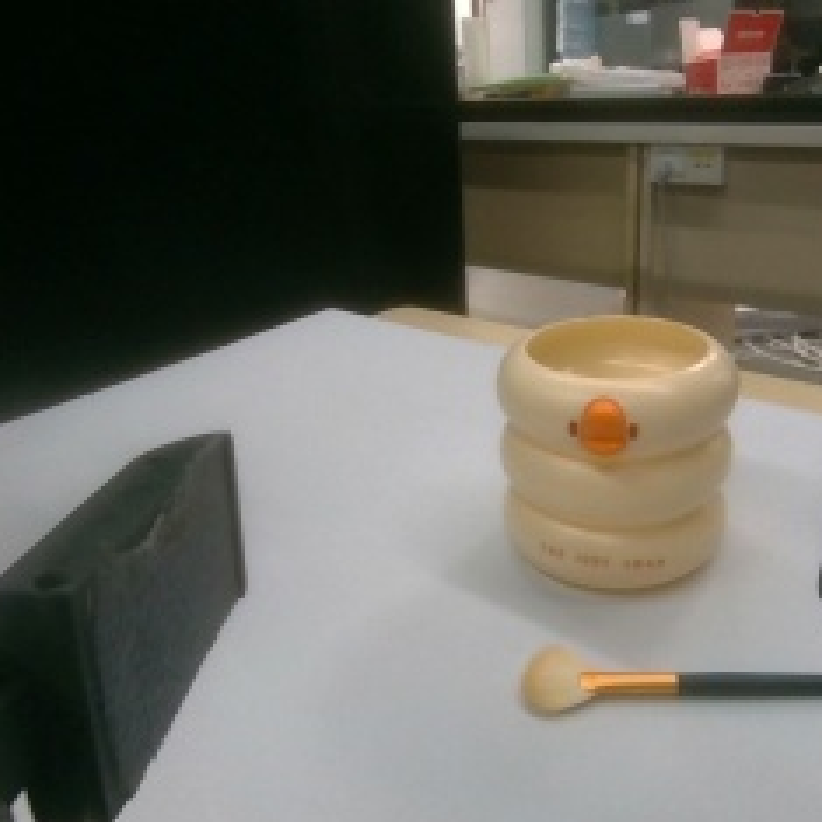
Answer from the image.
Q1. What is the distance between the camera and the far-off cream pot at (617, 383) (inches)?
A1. 11.5 in, roughly.

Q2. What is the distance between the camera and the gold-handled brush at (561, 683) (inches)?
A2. 10.8 in, roughly.

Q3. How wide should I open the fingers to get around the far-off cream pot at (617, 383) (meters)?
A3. Best guess: 0.096 m.

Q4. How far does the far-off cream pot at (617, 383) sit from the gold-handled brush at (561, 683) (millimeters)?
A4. Just about 113 mm.

